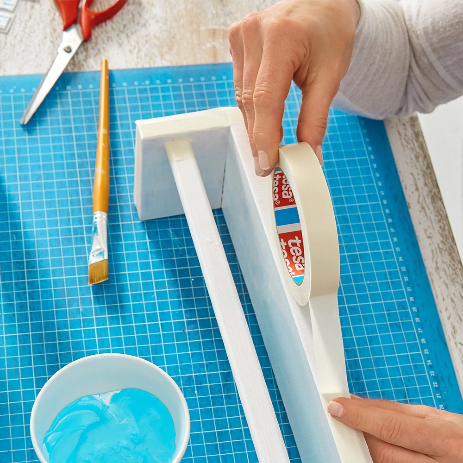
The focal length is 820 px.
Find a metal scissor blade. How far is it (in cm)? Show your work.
Position in the image: (54, 69)
Edges: (24, 124), (78, 29)
Span in pixels = √((78 - 24)² + (124 - 29)²) = 109 px
Physical span ≈ 10.3 cm
Distance = focal length × physical span / span in pixels = 820 × 10.3 / 109 = 77.5 cm
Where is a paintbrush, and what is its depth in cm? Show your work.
Position in the image: (101, 185)
Edges: (97, 281), (105, 59)
Span in pixels = √((105 - 97)² + (281 - 59)²) = 222 px
Physical span ≈ 19.2 cm
Distance = focal length × physical span / span in pixels = 820 × 19.2 / 222 = 70.9 cm
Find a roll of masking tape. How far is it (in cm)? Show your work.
Position in the image: (306, 223)
Edges: (293, 144), (314, 297)
Span in pixels = √((314 - 293)² + (297 - 144)²) = 154 px
Physical span ≈ 10.1 cm
Distance = focal length × physical span / span in pixels = 820 × 10.1 / 154 = 53.8 cm
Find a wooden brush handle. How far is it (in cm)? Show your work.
Position in the image: (103, 145)
Edges: (100, 210), (104, 59)
Span in pixels = √((104 - 100)² + (210 - 59)²) = 151 px
Physical span ≈ 13.5 cm
Distance = focal length × physical span / span in pixels = 820 × 13.5 / 151 = 73.3 cm
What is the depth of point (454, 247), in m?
0.735
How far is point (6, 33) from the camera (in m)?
0.784
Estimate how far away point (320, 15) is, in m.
0.602
